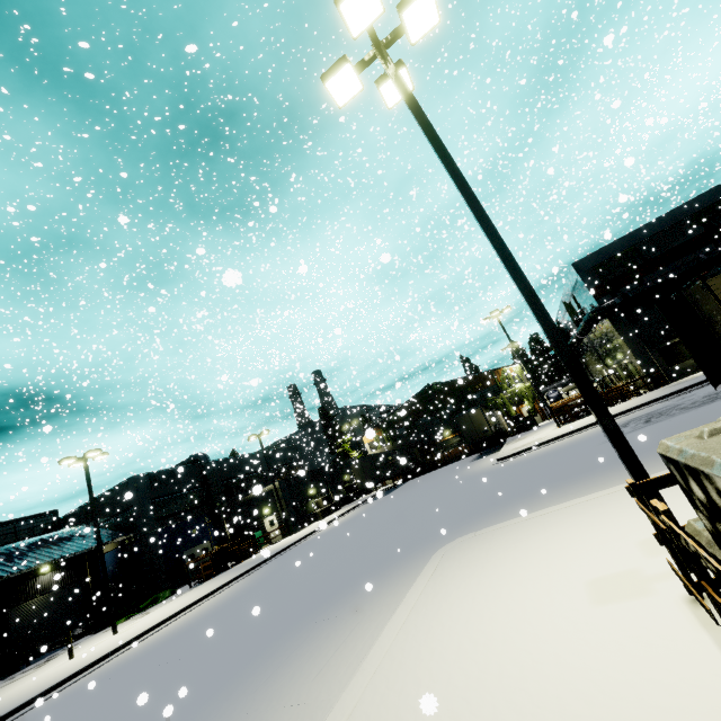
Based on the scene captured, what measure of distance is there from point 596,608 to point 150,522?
35.4 meters

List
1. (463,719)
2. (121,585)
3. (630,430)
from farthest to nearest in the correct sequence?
1. (121,585)
2. (630,430)
3. (463,719)

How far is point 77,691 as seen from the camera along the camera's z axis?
12141mm

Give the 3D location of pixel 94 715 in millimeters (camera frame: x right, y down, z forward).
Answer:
(-6709, 8950, 9078)

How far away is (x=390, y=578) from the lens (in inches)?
388

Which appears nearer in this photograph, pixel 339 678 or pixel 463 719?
pixel 463 719

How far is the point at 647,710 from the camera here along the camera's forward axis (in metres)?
2.89

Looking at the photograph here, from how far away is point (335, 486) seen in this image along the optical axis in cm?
4256

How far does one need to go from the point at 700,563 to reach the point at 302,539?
92.4ft

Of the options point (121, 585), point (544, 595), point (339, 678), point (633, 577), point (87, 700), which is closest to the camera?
point (633, 577)

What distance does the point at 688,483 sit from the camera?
2.79 meters

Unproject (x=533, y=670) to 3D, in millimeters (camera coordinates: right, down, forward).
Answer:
(1841, 3304, 3838)

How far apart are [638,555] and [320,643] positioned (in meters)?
6.24

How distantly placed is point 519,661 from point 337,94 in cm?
979

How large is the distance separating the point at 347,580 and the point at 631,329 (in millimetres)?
26886

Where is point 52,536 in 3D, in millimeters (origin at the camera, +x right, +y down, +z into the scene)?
(-26055, 14909, 30484)

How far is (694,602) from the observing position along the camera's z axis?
384 centimetres

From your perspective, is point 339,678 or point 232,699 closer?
point 339,678

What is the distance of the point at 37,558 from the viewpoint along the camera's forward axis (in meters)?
26.0

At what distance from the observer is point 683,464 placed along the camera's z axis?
2.66m

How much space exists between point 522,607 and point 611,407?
25632 mm

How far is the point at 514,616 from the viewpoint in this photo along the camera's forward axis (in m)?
5.00
